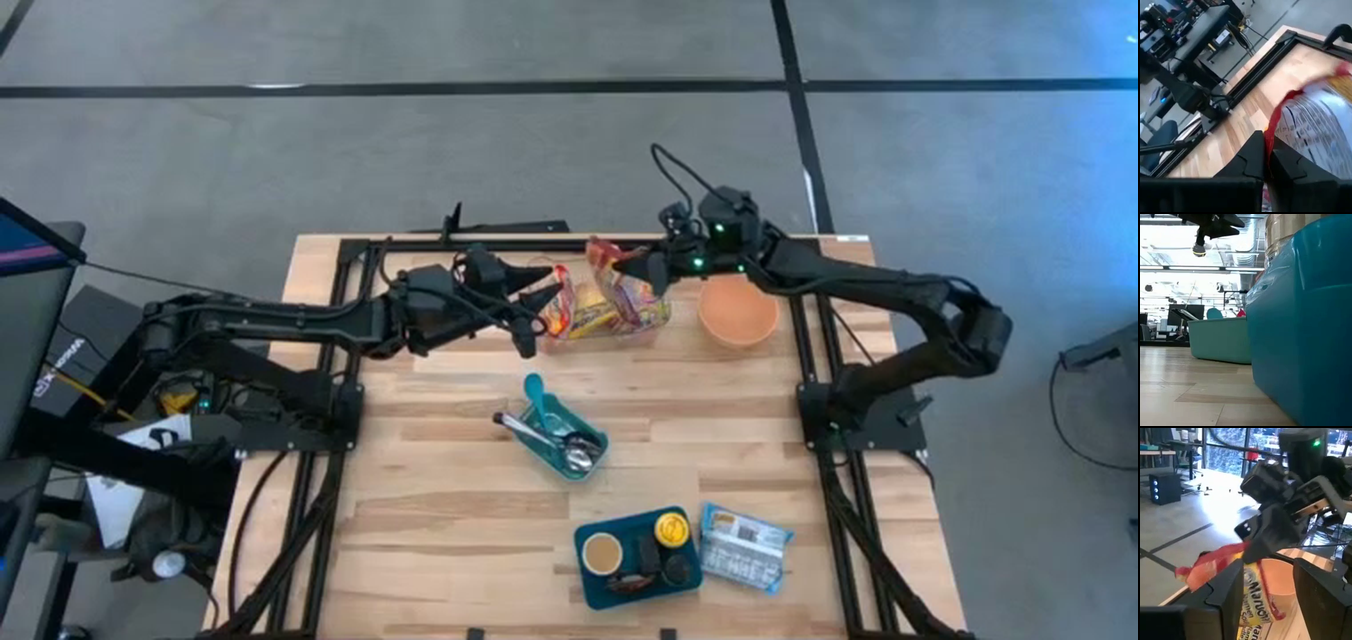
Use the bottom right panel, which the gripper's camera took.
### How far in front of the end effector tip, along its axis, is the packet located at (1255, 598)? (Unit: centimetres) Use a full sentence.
The fingertips would draw level with the packet located at (1255, 598) after a forward move of 8.4 centimetres.

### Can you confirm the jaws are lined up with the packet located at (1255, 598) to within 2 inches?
no

